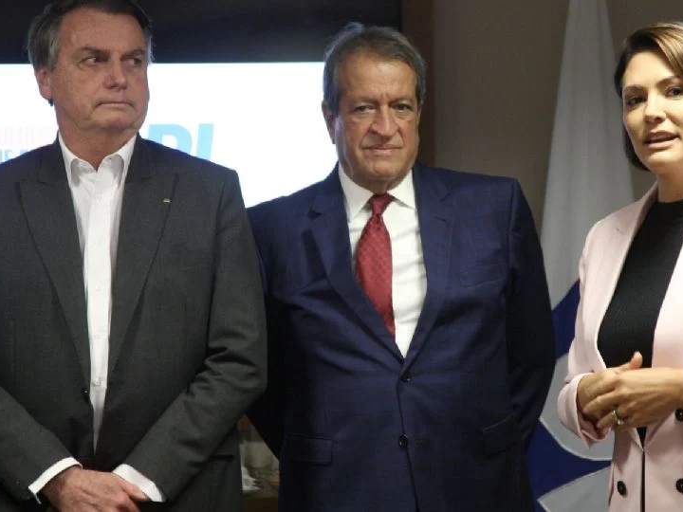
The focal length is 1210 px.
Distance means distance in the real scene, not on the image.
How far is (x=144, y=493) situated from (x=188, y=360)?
295 millimetres

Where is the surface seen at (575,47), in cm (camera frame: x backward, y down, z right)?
(-427, -74, 83)

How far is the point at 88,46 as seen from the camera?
265 centimetres

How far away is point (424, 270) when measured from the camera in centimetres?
273

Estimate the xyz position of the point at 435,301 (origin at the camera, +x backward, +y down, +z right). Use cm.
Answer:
(-264, 10, 21)

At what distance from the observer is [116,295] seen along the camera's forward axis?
2551 mm

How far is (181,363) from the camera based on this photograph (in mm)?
2582

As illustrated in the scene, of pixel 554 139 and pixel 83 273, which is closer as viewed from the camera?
pixel 83 273

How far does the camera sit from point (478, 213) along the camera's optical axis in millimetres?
2815

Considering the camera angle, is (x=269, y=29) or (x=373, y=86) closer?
(x=373, y=86)

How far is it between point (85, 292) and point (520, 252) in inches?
39.2

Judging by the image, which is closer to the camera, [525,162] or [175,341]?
[175,341]

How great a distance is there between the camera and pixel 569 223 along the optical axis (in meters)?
4.29

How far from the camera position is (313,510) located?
8.75 feet

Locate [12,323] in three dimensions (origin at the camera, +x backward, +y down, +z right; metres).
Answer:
(-2.56, 0.14, -0.69)

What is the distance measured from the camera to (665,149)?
2368mm

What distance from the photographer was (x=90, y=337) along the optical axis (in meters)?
2.55

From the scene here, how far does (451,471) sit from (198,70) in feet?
7.16

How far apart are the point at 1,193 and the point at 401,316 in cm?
91

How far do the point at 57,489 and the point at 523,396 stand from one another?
1090 mm

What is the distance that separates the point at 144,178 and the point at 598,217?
6.77ft
